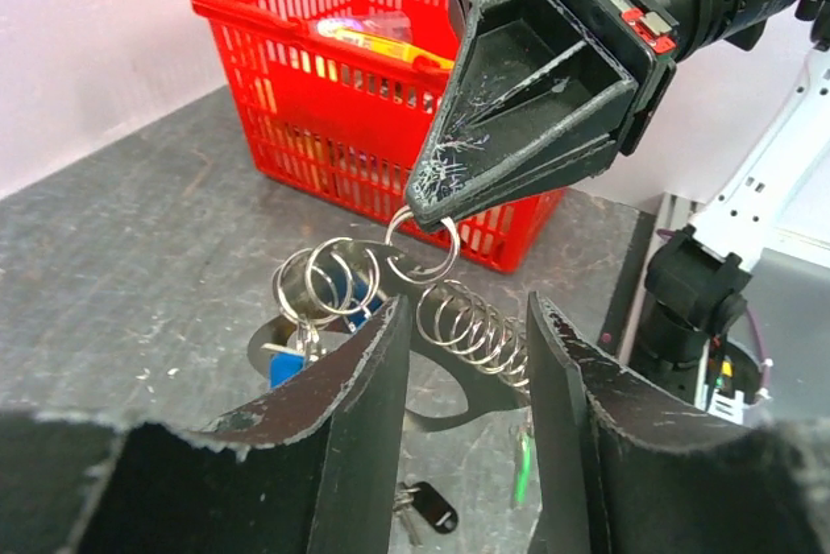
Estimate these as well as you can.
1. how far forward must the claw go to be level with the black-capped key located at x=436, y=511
Around 4.0 centimeters to go.
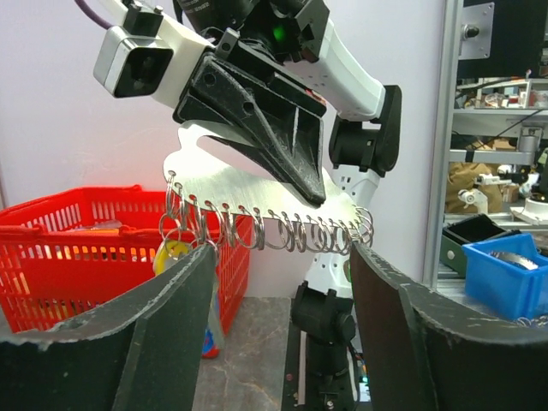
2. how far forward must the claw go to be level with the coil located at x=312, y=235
Around 5.7 centimeters to go.
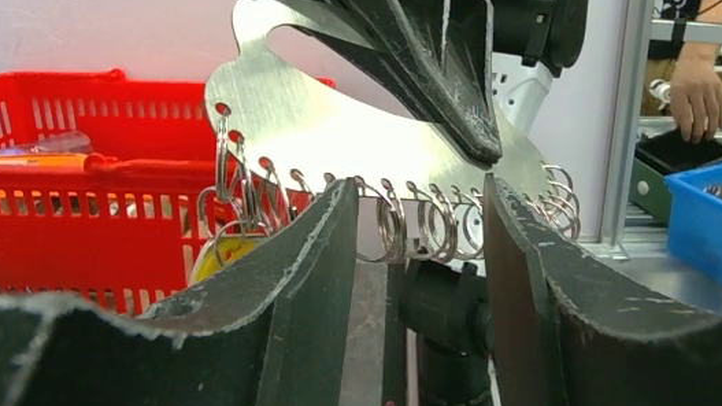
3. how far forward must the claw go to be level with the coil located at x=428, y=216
Around 1.0 centimeters to go.
